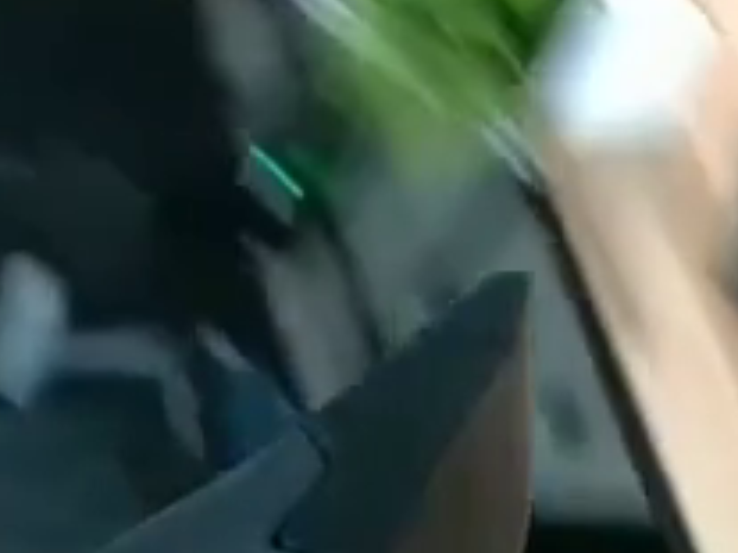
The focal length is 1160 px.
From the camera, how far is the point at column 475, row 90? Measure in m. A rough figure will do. 0.44
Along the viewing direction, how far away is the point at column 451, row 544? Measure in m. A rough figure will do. 0.08
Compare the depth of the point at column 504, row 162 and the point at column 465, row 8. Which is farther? point at column 504, row 162
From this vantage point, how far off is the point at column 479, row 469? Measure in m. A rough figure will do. 0.08
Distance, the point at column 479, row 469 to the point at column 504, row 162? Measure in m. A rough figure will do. 0.57
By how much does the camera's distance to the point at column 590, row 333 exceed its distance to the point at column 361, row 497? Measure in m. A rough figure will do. 0.50
